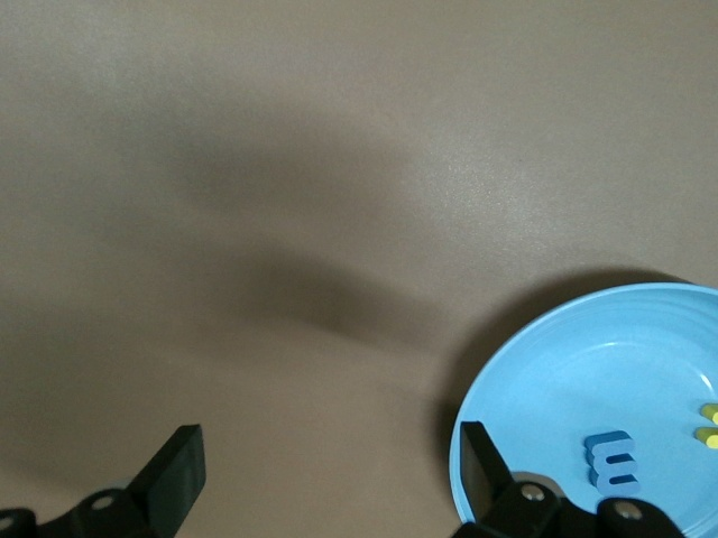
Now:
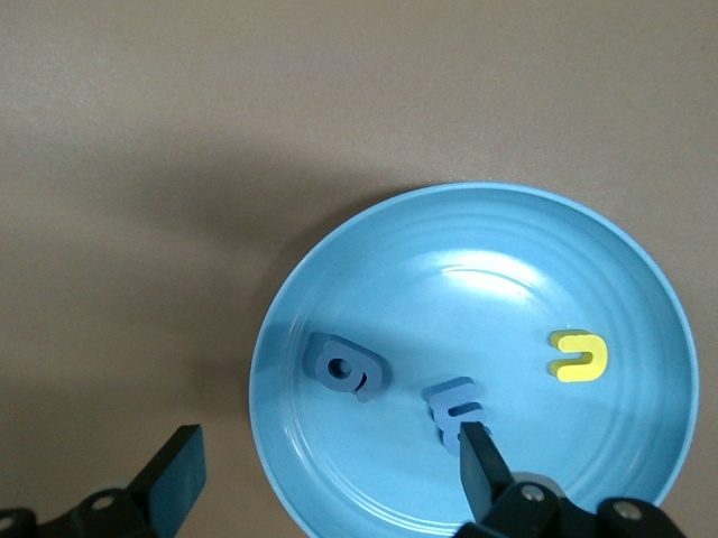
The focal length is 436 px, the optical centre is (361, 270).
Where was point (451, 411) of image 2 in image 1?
[609, 459]
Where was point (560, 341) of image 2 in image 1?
[714, 414]
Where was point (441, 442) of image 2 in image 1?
[593, 482]
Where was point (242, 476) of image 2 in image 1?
[410, 489]
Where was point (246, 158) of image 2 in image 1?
[467, 226]
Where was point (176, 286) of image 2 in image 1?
[384, 326]
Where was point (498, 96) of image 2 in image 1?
[698, 201]
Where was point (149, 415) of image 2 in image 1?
[339, 430]
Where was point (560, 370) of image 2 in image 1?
[709, 438]
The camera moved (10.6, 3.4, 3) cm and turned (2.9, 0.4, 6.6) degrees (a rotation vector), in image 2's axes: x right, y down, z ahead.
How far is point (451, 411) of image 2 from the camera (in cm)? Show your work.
Same point in image 1: (609, 459)
Lens distortion: small
Without the rotation = (609, 459) rotated by (-2.9, -0.4, -6.6) degrees = (632, 454)
Disparity in x = 632 - 451 = 181 px
Pixels from centre = 632 - 361 = 271 px
Depth = (focal length × move right - pixels from centre × move ahead) / disparity = (436 × 10.6 - 271 × 3) / 181 = (4621.6 - 813) / 181 = 3808.6 / 181 = 21.0 cm
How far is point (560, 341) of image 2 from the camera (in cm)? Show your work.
Same point in image 1: (714, 414)
Lens distortion: small
Without the rotation = (714, 414) rotated by (-2.9, -0.4, -6.6) degrees = (730, 396)
Disparity in x = 730 - 560 = 170 px
Pixels from centre = 730 - 361 = 369 px
Depth = (focal length × move right - pixels from centre × move ahead) / disparity = (436 × 10.6 - 369 × 3) / 170 = (4621.6 - 1107) / 170 = 3514.6 / 170 = 20.7 cm
